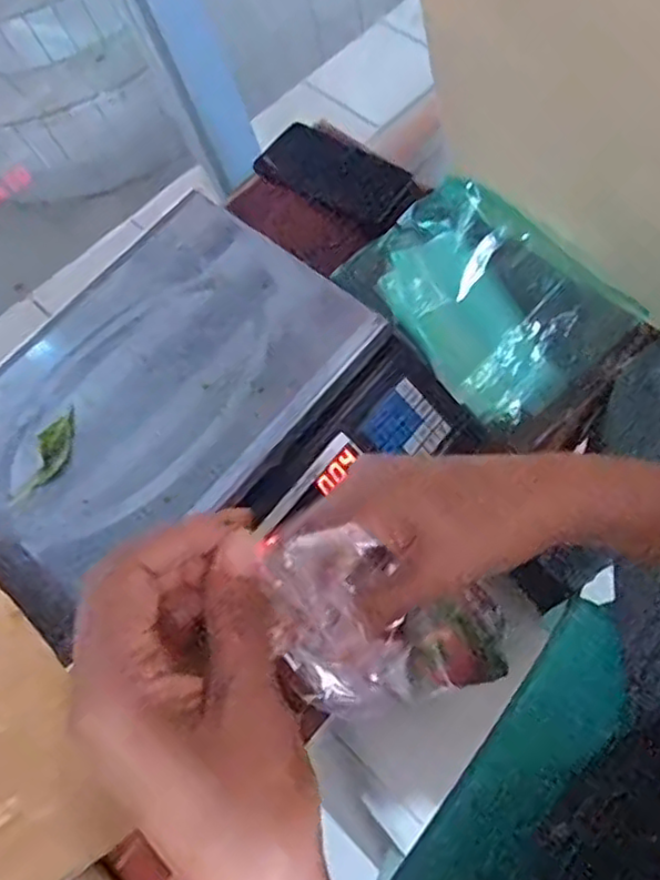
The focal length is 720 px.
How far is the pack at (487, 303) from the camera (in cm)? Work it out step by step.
Endpoints: (405, 211), (577, 383)
Physical size ≈ 22.8 cm
Size in pixels = √((577 − 405)² + (383 − 211)²) = 243 px
Depth = focal length × physical size / size in pixels = 720 × 22.8 / 243 = 67.6 cm
